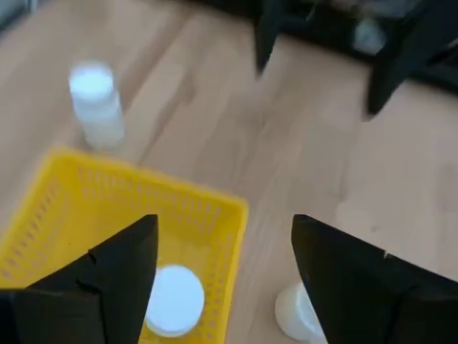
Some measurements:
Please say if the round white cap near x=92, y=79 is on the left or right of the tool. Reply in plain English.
Measured against the claw, the round white cap near x=92, y=79 lies left.
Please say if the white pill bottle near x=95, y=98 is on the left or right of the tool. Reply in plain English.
Measured against the claw, the white pill bottle near x=95, y=98 lies left.
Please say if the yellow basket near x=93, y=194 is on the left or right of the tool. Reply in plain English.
Measured against the claw, the yellow basket near x=93, y=194 lies left.
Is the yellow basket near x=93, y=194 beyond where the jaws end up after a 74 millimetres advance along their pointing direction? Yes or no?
yes
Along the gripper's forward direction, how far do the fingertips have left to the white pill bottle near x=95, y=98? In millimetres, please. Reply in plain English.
Ignoring sideways offset, the white pill bottle near x=95, y=98 is ahead of the fingertips along the tool axis by 156 millimetres.
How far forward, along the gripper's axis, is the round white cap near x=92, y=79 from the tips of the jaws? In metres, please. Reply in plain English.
Along where the gripper points, the separation between its tips and the round white cap near x=92, y=79 is 0.169 metres.
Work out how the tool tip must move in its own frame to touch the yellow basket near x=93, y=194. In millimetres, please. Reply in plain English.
Using the gripper's own axes, the move from the fingertips to the yellow basket near x=93, y=194 is 98 millimetres to the left, 56 millimetres down and 150 millimetres forward.
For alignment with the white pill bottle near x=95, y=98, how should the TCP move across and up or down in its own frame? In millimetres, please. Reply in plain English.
To center the white pill bottle near x=95, y=98 on the tool axis, the gripper moves 89 millimetres to the left and 25 millimetres up.
